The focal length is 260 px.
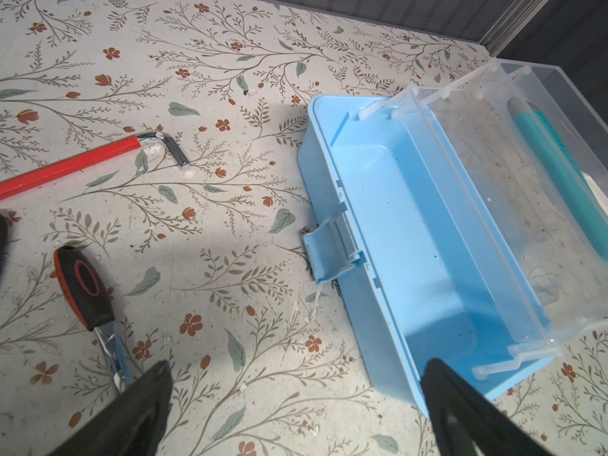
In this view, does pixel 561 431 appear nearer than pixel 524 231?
No

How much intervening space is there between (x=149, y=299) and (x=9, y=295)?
0.089 metres

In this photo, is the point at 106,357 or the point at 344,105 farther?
the point at 344,105

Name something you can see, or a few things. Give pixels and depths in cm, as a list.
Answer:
- red hex key (52, 174): 20.8 cm

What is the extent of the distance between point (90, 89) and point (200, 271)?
213 mm

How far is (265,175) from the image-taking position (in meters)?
0.280

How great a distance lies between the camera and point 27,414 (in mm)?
158

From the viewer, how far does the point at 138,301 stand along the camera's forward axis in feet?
0.654

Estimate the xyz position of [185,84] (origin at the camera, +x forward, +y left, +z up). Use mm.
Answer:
(294, 138, 156)

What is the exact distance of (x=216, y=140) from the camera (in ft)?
0.913

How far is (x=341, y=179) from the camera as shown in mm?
214

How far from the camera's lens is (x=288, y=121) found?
32.1cm

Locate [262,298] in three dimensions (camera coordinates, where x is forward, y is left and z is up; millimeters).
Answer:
(229, 37, -59)

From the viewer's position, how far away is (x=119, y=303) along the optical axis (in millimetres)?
195

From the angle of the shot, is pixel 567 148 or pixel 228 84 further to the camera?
pixel 228 84

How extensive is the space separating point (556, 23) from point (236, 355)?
803 millimetres

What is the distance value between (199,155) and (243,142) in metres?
0.051

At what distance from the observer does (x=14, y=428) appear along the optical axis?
154mm
